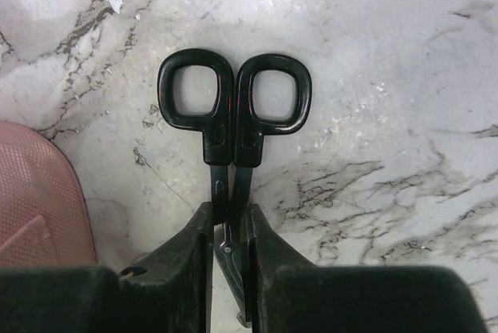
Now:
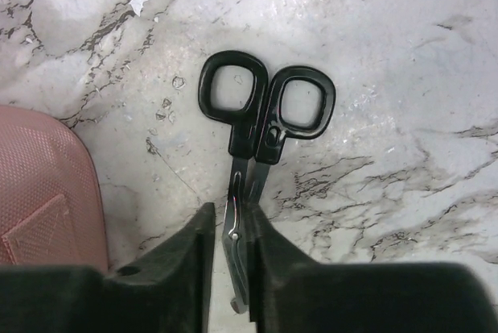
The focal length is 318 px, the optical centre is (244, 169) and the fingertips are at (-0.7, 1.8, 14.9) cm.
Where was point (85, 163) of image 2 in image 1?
[68, 177]
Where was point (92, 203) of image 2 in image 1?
[78, 220]
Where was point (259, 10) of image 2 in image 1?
[253, 2]
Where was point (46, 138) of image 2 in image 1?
[21, 153]
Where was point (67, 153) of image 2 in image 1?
[46, 168]
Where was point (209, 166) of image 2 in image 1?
[203, 176]
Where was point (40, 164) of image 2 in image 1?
[14, 183]
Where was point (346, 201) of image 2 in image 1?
[354, 209]
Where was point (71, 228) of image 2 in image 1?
[53, 251]
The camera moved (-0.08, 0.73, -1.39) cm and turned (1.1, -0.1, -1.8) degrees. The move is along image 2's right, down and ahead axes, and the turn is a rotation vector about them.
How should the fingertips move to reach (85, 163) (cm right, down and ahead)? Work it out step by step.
Match in image 1: (68, 177)
Lens distortion: small
With the camera's turn undone = (68, 177) rotated by (-1.1, 0.1, 1.8) degrees = (68, 178)
Parallax in x = 68 - 85 = -17 px
Pixels from centre = 68 - 244 = -176 px
Depth = (focal length * move right - pixels from centre * move ahead) / parallax = (318 * (-0.08) - (-176) * (-1.39)) / (-17) = (-25.44 - 244.64) / (-17) = -270.08 / (-17) = 15.9 cm
Right of the camera = (x - centre x) * depth / focal length = (85 - 244) * 15.9 / 318 = -7.9 cm
Down from the camera = (y - centre y) * depth / focal length = (163 - 169) * 15.9 / 318 = -0.3 cm
Offset = (right, down, depth) - fingertips = (-7.9, -0.3, 15.9) - (-0.7, 1.8, 14.9) = (-7.2, -2.1, 1.0) cm
Between the fingers? no
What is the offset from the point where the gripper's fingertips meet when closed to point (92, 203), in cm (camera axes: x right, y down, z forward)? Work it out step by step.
Match in image 1: (78, 220)
Lens distortion: small
With the camera's turn undone = (78, 220) rotated by (-1.1, 0.1, 1.8) degrees = (77, 221)
Parallax in y = 221 - 203 = 18 px
Pixels from centre = 221 - 169 = 52 px
Depth = (focal length * move down - pixels from centre * move ahead) / parallax = (318 * 0.73 - 52 * (-1.39)) / 18 = (232.14 - (-72.28)) / 18 = 304.42 / 18 = 16.9 cm
Right of the camera = (x - centre x) * depth / focal length = (92 - 244) * 16.9 / 318 = -8.1 cm
Down from the camera = (y - centre y) * depth / focal length = (203 - 169) * 16.9 / 318 = 1.8 cm
Offset = (right, down, depth) - fingertips = (-8.1, 1.8, 16.9) - (-0.7, 1.8, 14.9) = (-7.4, 0.0, 2.0) cm
Between the fingers? no
